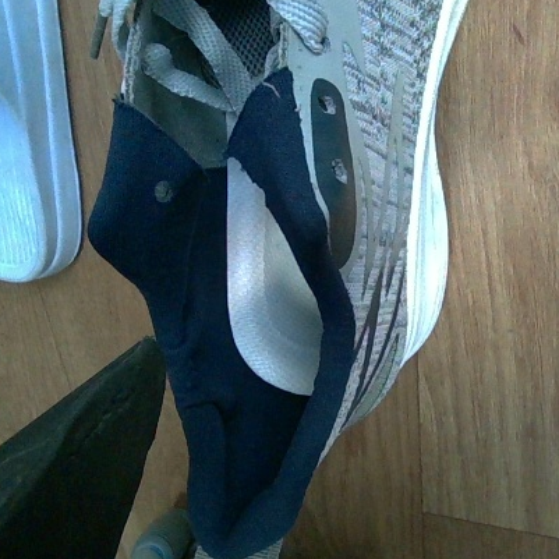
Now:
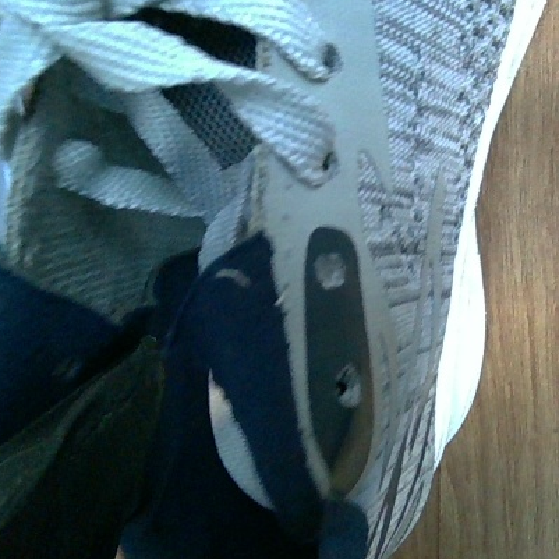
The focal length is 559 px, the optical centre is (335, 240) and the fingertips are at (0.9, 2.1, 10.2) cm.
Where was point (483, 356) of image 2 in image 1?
[448, 264]
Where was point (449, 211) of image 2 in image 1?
[407, 106]
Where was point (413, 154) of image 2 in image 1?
[379, 55]
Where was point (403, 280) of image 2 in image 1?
[374, 135]
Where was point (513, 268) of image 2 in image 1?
[468, 189]
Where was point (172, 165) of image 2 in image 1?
[217, 66]
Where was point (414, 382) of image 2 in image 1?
[386, 225]
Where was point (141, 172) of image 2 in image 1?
[194, 76]
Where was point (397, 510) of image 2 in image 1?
[378, 342]
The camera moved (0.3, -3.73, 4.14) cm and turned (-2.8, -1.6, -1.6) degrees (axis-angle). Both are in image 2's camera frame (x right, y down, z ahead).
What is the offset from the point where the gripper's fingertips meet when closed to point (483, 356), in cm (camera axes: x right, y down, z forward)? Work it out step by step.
Same point in image 1: (448, 264)
Lens distortion: small
With the camera's turn undone = (448, 264) rotated by (2.8, 1.6, 1.6) degrees = (464, 240)
Parallax in y = 240 - 356 = -116 px
Pixels from centre = 240 - 240 = 0 px
Depth = (focal length * move down - pixels from centre * move ahead) / parallax = (559 * (-3.73) - 0 * 4.14) / (-116) = (-2085.07 - 0) / (-116) = -2085.07 / (-116) = 18.0 cm
Right of the camera = (x - centre x) * depth / focal length = (483 - 335) * 18.0 / 559 = 4.8 cm
Down from the camera = (y - centre y) * depth / focal length = (356 - 240) * 18.0 / 559 = 3.7 cm
From the fingertips = (right, down, depth) - fingertips = (4.8, 3.7, 18.0) - (0.9, 2.1, 10.2) = (3.9, 1.6, 7.8) cm
Between the fingers? no
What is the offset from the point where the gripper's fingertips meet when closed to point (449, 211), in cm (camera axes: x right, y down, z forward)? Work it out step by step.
Same point in image 1: (407, 106)
Lens distortion: small
With the camera's turn undone = (407, 106) rotated by (2.8, 1.6, 1.6) degrees = (428, 78)
Parallax in y = 78 - 211 = -133 px
Pixels from centre = 78 - 240 = -162 px
Depth = (focal length * move down - pixels from centre * move ahead) / parallax = (559 * (-3.73) - (-162) * 4.14) / (-133) = (-2085.07 - (-670.68)) / (-133) = -1414.39 / (-133) = 10.6 cm
Right of the camera = (x - centre x) * depth / focal length = (449 - 335) * 10.6 / 559 = 2.2 cm
Down from the camera = (y - centre y) * depth / focal length = (211 - 240) * 10.6 / 559 = -0.5 cm
From the fingertips = (right, down, depth) - fingertips = (2.2, -0.5, 10.6) - (0.9, 2.1, 10.2) = (1.3, -2.6, 0.4) cm
Between the fingers? no
